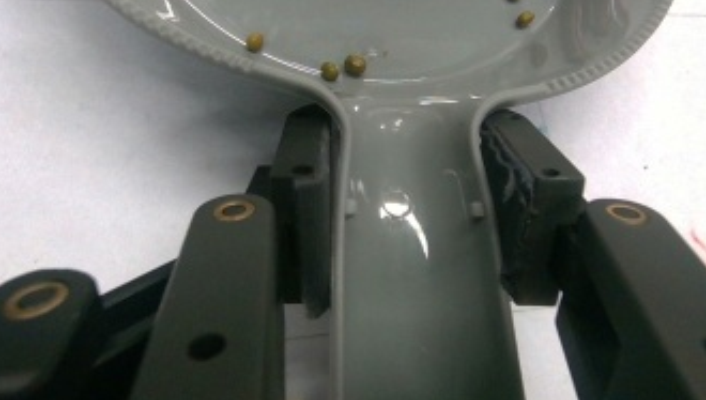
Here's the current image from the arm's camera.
Measured in 3D, the distance from the point at (277, 291) to the point at (319, 33) is 7.9 cm.
Measured in 3D, the distance from the point at (161, 204) to the point at (99, 229) is 1.4 cm.
Measured in 3D, the distance from the point at (416, 375) to the point at (150, 174) is 7.9 cm.
From the viewpoint of this photo, the point at (99, 229) is 10.9 cm away.
The camera sees the point at (161, 204) at a depth of 11.2 cm.
Along the optical axis, the point at (150, 174) is offset behind the point at (416, 375) by 3.9 cm.
From the viewpoint of this photo, the point at (319, 33) is 11.9 cm away.
Of the point at (277, 291) and the point at (41, 99), the one farther from the camera is the point at (41, 99).
